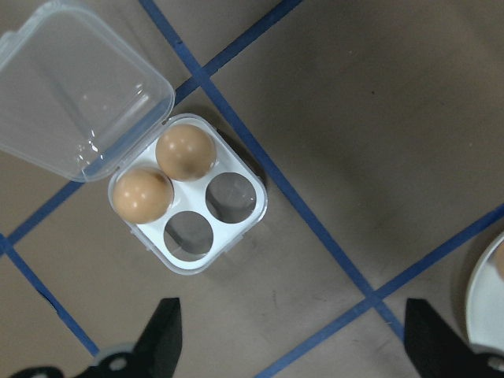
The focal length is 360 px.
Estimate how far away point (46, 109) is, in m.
0.312
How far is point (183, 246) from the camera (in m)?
0.314
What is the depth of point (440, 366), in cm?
10.9
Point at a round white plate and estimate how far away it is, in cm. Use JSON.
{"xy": [485, 291], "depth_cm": 29.8}
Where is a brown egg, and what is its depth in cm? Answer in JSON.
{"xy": [186, 153], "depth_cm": 25.2}
